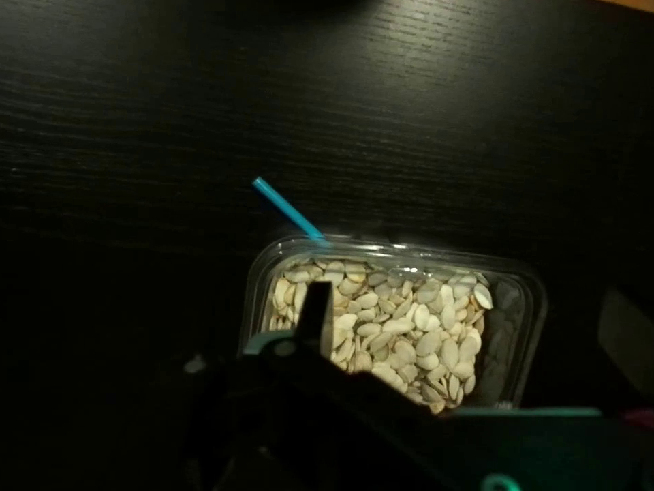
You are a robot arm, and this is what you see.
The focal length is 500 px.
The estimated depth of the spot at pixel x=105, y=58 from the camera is 31.3 cm.
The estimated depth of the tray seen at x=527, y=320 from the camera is 31.8 cm.
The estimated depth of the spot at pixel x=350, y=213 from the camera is 35.0 cm.
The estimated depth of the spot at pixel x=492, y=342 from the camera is 33.5 cm.
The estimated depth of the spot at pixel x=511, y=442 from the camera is 8.4 cm.
